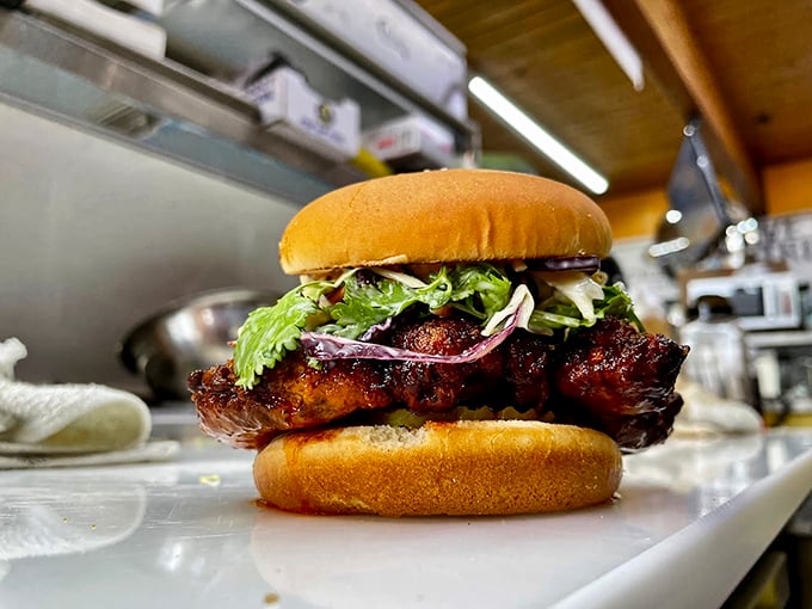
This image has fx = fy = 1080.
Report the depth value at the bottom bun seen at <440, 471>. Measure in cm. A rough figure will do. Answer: 32
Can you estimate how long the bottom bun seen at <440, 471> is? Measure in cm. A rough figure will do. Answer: 11
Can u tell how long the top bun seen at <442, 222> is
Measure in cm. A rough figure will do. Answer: 10
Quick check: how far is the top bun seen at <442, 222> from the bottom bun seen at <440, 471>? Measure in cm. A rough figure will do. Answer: 8
